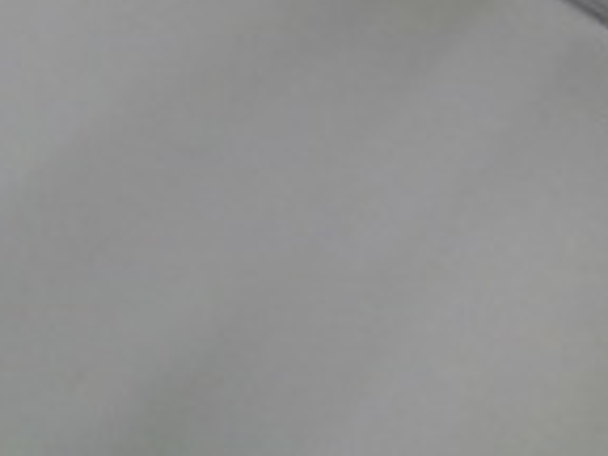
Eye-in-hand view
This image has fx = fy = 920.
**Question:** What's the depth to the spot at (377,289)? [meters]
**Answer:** 0.279m.

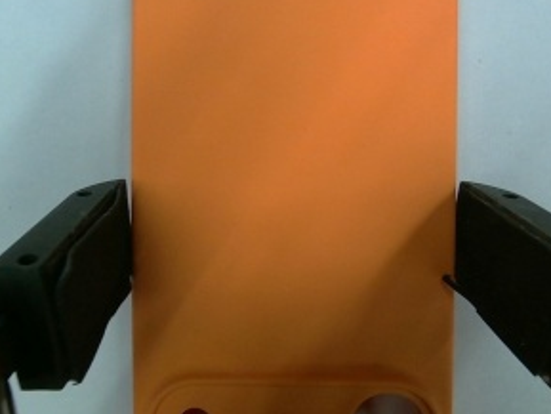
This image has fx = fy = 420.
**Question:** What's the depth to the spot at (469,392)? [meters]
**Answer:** 0.109m.

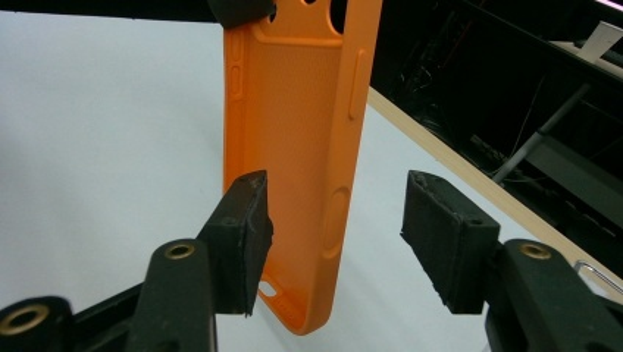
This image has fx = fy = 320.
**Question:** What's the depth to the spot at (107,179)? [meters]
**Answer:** 0.247m.

